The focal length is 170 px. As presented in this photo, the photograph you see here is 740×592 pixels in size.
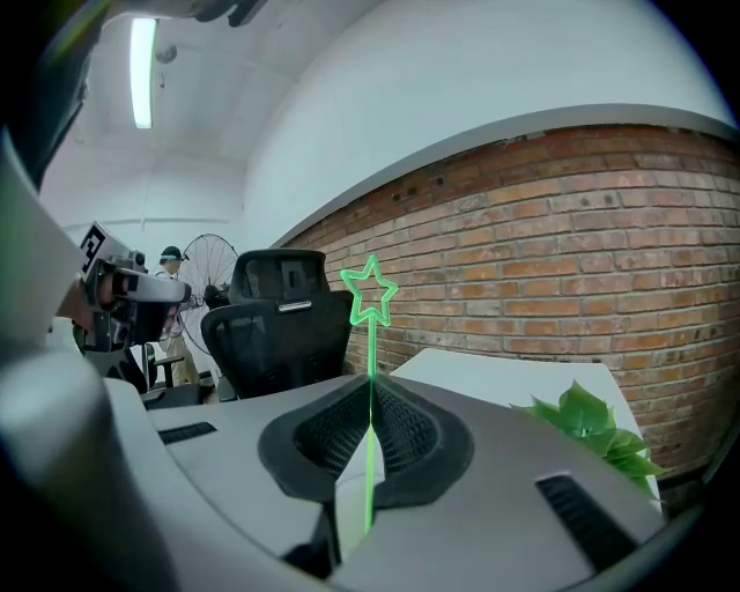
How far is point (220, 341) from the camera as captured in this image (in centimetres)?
38.2

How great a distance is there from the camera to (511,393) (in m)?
0.31

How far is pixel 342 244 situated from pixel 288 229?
44.9cm

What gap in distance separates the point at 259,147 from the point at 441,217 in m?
2.54

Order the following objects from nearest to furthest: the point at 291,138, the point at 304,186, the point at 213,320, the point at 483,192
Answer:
the point at 213,320, the point at 483,192, the point at 304,186, the point at 291,138

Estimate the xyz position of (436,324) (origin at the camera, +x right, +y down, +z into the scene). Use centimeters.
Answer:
(24.3, 11.6, 62.5)

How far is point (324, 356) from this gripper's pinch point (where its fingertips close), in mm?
588

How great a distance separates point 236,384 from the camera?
1.415 ft

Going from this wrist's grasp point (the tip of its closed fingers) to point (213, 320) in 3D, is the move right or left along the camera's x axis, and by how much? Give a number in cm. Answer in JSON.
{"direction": "left", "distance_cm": 39.9}

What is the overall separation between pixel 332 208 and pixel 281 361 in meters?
0.74

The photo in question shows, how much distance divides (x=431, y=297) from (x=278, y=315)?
51.9 cm

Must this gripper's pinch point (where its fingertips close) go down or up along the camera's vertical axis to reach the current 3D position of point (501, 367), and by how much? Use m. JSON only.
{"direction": "down", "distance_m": 0.166}

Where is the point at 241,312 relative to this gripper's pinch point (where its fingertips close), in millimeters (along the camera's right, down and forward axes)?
(-340, -1, 299)

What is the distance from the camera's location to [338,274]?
98.1cm

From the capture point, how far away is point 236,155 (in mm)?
1800

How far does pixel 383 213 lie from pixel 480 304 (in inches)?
21.12

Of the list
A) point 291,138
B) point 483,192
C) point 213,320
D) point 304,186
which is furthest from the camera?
point 291,138

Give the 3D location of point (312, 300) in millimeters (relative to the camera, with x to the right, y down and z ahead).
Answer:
(-177, 21, 518)

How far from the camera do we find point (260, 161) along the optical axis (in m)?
1.55

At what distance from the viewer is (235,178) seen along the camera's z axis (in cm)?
198.1

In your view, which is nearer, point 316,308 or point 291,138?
point 316,308

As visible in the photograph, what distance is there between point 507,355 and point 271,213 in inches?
69.20

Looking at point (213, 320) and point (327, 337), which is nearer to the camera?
point (213, 320)

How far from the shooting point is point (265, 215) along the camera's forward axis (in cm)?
139.9

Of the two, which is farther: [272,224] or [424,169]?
[272,224]

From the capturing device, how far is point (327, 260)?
103.7 centimetres

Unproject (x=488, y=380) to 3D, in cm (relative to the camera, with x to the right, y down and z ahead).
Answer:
(30.7, 23.0, 38.1)
